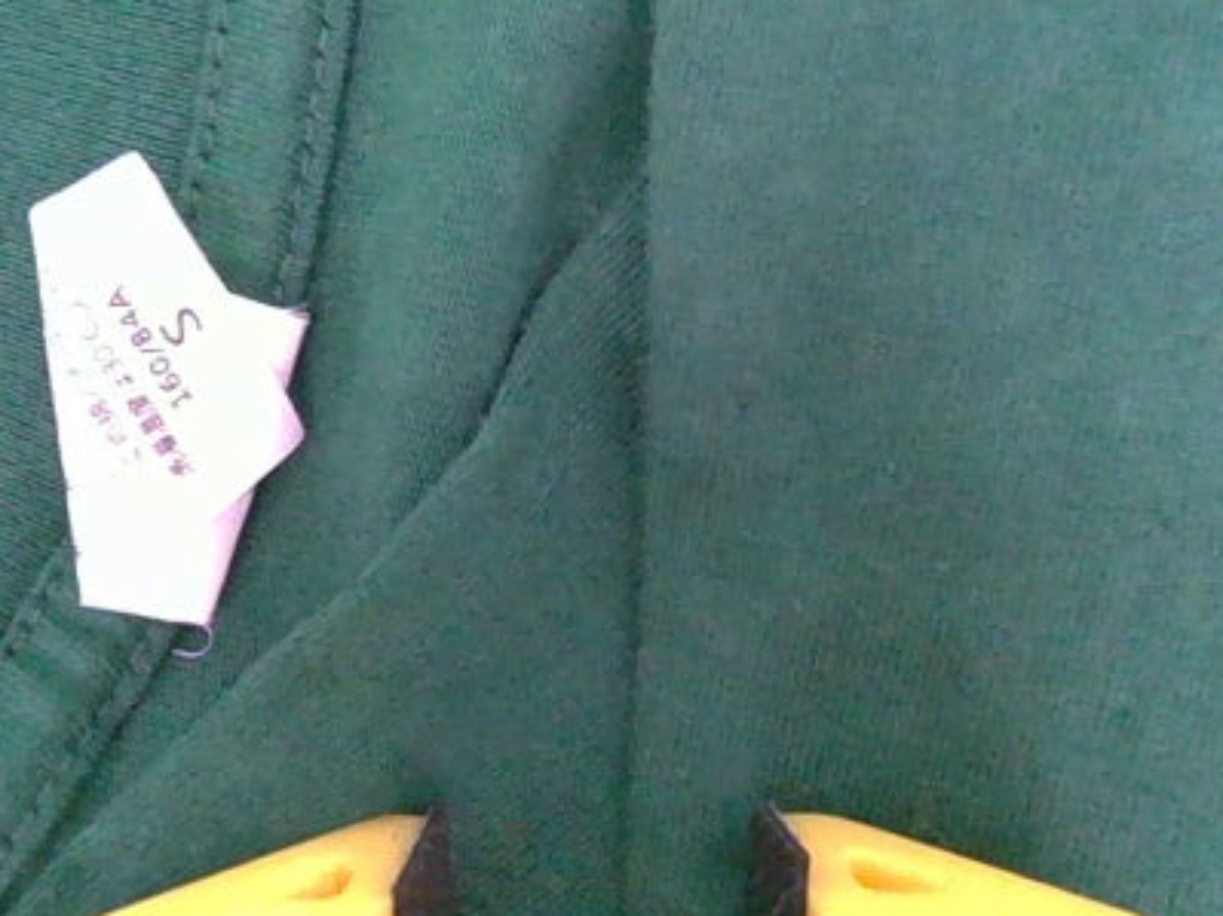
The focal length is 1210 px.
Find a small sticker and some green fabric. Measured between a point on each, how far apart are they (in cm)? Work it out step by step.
Small sticker: at (185, 442), depth: about 8.8 cm
Green fabric: at (899, 191), depth: about 8.5 cm
Offset across the image: about 5.4 cm
Depth offset = 8.8 - 8.5 = 0.3 cm
Distance = sqrt(offset across the image^2 + depth offset^2) = sqrt(5.4^2 + 0.3^2) = 5.4 cm
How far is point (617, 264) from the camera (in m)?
0.09
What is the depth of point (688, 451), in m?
0.09
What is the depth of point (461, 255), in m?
0.09
